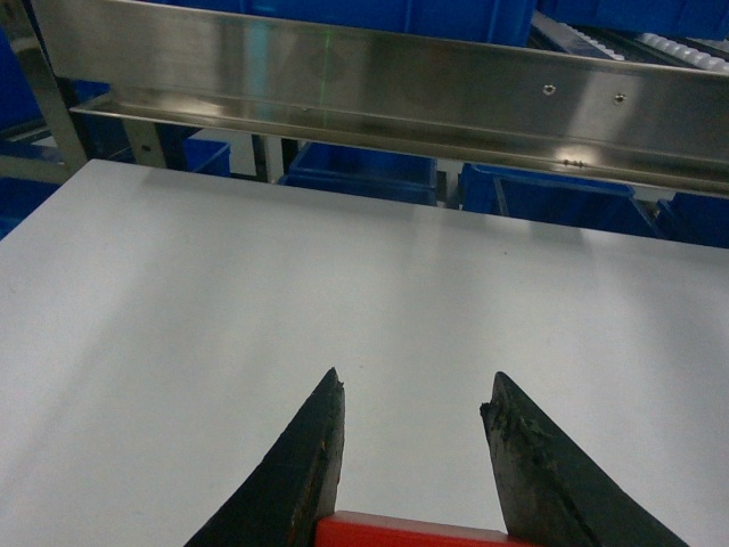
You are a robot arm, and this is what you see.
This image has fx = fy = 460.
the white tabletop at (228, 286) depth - 42 cm
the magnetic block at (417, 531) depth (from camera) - 7 cm
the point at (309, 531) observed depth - 7 cm
